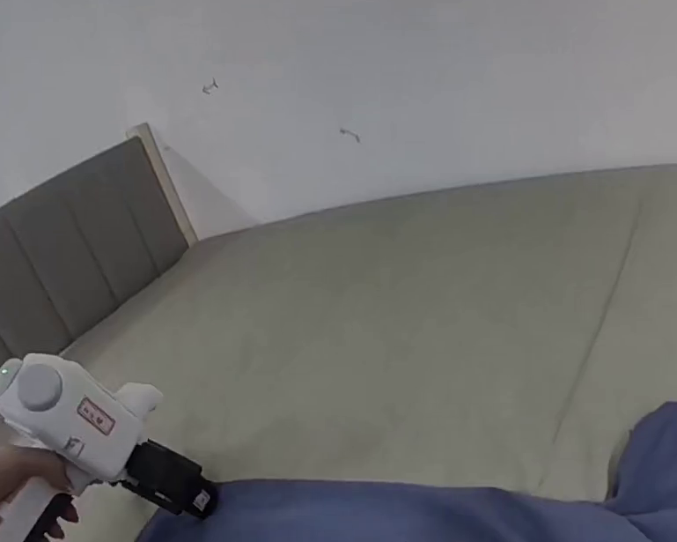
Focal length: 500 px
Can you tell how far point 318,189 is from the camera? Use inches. Around 49.3 inches
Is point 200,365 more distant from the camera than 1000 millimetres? Nope
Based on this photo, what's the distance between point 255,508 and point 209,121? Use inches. Around 43.5 inches
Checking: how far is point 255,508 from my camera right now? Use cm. Around 40.1 centimetres
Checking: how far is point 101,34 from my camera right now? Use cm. Around 127.7 centimetres
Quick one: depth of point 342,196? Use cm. Around 123.2 centimetres
